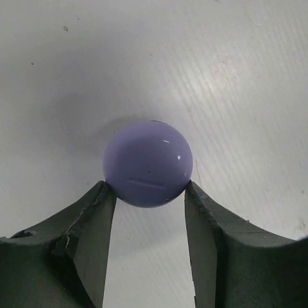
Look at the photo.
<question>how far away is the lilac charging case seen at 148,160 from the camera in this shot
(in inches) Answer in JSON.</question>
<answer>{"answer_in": 5.0}</answer>
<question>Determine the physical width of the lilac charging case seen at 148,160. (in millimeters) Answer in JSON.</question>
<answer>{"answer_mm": 47}</answer>
